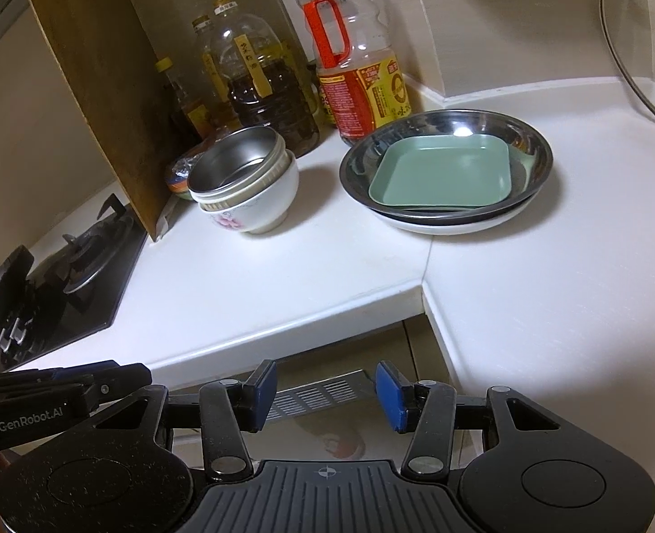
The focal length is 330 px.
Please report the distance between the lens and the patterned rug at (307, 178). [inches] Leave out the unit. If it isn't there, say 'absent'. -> absent
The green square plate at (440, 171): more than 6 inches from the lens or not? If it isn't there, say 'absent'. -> yes
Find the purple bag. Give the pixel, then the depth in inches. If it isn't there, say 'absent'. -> absent
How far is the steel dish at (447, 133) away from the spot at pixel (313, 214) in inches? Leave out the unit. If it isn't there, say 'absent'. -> 7.5
